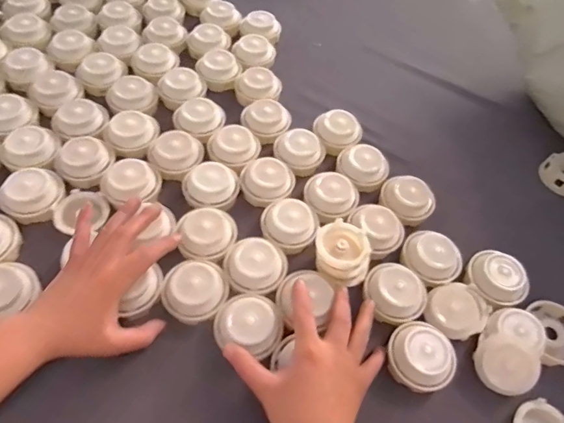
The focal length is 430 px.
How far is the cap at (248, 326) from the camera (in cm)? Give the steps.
Edges: (213, 326), (283, 326)
True span ~ 6.7 cm
Span in the image = 283 - 213 = 70 px
Distance from the camera = focal length * true span / span in the image = 430 * 6.7 / 70 = 41.2 cm
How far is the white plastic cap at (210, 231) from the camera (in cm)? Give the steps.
Edges: (177, 230), (237, 230)
True span ~ 6.4 cm
Span in the image = 237 - 177 = 60 px
Distance from the camera = focal length * true span / span in the image = 430 * 6.4 / 60 = 45.9 cm
